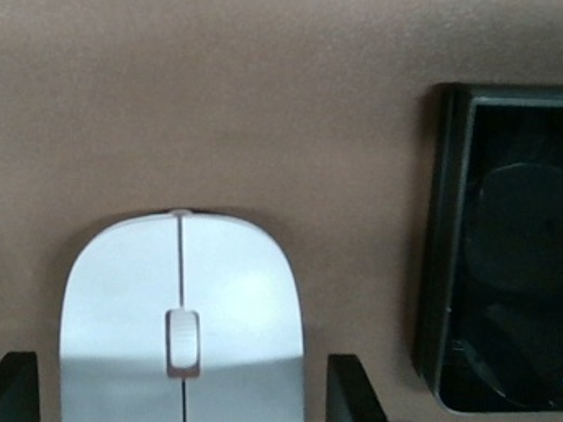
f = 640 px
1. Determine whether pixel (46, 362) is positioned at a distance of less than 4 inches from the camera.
no
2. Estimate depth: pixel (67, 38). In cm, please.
14.1 centimeters
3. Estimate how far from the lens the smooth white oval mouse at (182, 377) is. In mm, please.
145 millimeters
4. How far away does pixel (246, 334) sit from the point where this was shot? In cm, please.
14.6 centimeters
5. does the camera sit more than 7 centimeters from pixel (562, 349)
yes
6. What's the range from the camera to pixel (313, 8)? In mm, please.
148 millimeters
